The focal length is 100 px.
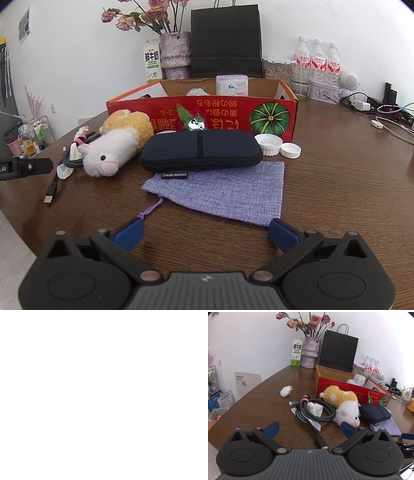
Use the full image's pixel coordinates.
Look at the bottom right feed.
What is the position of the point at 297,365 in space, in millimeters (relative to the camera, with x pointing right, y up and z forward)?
(-101, 252, 715)

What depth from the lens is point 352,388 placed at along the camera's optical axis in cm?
29.0

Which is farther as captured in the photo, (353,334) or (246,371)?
(246,371)

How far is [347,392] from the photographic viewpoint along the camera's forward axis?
0.251 m

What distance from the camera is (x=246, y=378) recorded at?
91.2 centimetres

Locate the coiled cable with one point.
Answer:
(316,411)

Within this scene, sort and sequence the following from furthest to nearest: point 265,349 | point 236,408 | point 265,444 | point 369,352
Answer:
point 265,349
point 369,352
point 236,408
point 265,444

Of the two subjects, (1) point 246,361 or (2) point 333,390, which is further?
(1) point 246,361

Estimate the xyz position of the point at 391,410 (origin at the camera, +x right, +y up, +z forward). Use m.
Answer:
(0.399, -0.055, 0.344)

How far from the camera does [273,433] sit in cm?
10.9

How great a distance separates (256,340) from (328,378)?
802 mm

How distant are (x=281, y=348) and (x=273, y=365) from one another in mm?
179

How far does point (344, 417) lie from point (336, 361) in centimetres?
56.5

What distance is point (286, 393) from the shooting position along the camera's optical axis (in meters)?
0.282

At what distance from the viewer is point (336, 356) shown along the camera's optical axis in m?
0.635

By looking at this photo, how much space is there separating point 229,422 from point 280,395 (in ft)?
0.569

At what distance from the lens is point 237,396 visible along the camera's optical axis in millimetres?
1061

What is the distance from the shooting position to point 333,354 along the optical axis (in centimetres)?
63.1
